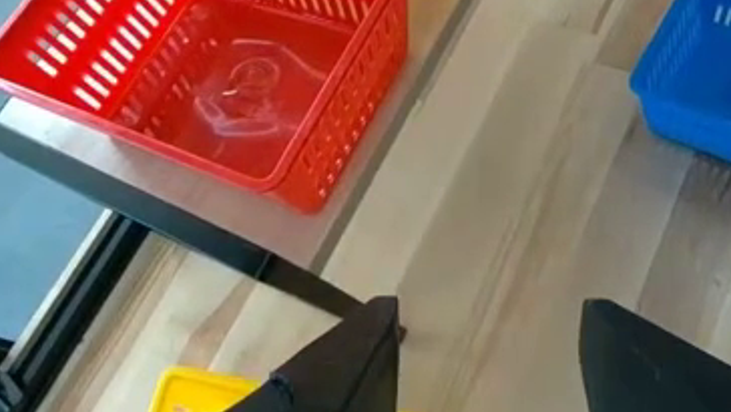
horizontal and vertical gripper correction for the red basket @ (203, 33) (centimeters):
12.6 left, 3.2 up
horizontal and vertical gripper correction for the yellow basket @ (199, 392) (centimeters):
14.6 left, 15.9 down
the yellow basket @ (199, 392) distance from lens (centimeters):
36.0
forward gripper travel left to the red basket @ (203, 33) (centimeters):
22.8
